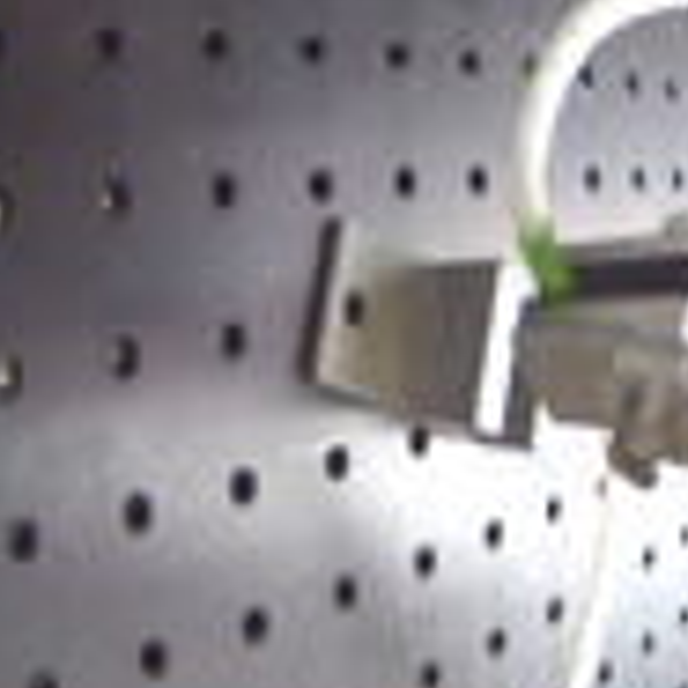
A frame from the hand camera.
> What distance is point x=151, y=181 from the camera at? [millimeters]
157 mm.
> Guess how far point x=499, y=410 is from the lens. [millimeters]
173 mm.
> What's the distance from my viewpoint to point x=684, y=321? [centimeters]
10.7 cm.
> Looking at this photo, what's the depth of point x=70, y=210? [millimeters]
148 mm.
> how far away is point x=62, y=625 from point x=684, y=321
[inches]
4.9 in.
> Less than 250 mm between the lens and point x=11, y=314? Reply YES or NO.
YES.
